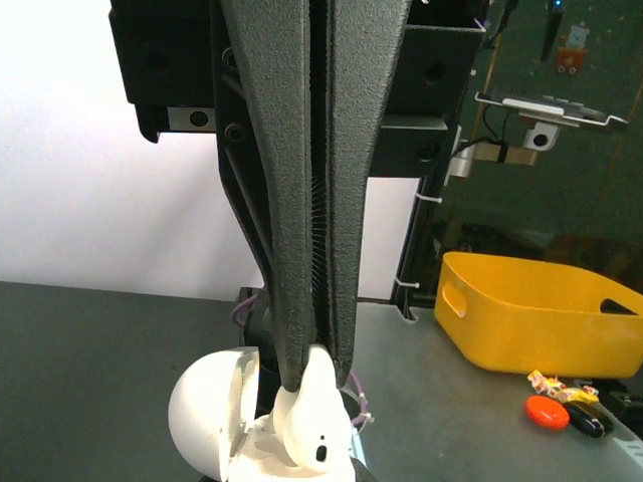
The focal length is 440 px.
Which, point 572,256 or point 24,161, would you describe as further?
point 572,256

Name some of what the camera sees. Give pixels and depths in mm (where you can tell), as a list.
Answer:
- glossy white earbud (318, 417): 81 mm
- yellow bin (543, 311): 612 mm
- raised lid (206, 422)

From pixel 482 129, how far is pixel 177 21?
29.53 inches

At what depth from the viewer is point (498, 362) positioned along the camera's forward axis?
0.646m

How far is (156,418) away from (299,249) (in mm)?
443

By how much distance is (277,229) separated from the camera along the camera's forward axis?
0.089m

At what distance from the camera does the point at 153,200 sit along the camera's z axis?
696 mm

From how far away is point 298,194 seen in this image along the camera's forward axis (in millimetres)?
87

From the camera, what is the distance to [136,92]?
12.5 centimetres

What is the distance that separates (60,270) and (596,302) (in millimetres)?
935

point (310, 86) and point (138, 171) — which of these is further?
point (138, 171)

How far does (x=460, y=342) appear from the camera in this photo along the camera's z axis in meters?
0.687

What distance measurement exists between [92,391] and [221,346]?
0.175 metres

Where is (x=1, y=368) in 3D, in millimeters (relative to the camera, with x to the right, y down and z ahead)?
(-370, 147, 473)

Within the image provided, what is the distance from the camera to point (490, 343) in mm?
641

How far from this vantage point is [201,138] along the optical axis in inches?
26.78

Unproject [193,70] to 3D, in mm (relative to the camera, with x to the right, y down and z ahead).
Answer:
(-37, -49, 123)

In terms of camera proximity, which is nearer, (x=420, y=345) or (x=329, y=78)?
(x=329, y=78)
